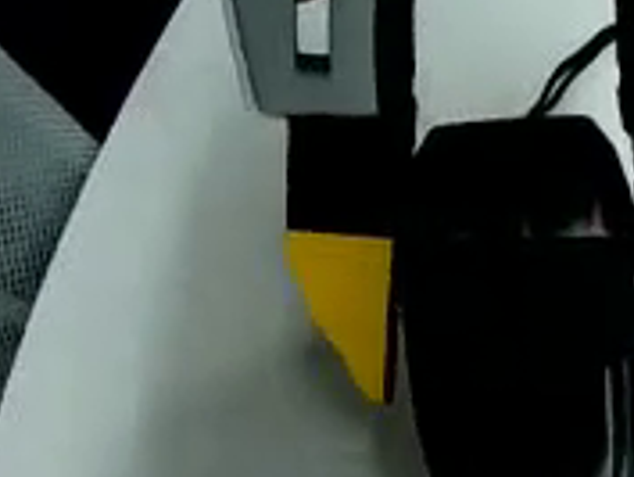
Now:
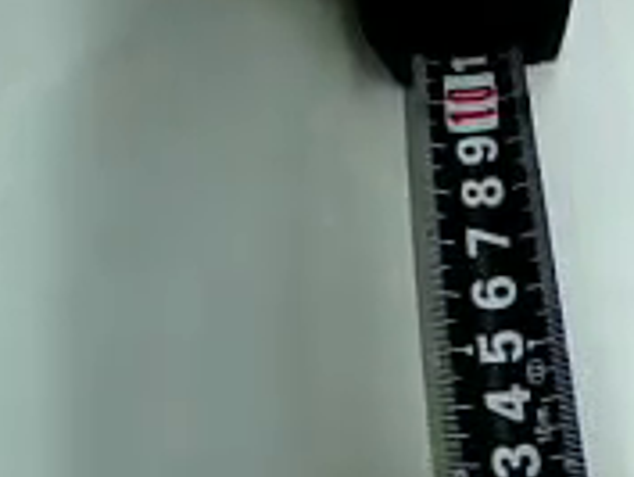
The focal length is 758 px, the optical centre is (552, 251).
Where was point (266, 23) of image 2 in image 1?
[339, 473]
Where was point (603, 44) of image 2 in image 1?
out of view
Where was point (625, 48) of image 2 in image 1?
out of view
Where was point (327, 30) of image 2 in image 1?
out of view
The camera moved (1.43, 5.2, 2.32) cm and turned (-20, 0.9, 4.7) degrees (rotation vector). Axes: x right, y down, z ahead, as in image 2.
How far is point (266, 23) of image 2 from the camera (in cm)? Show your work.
Same point in image 1: (339, 473)
Lens distortion: too large to triangulate
Depth ≈ 17.3 cm
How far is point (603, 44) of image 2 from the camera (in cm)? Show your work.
Same point in image 1: out of view, so can't triangulate
Depth ≈ 16.5 cm
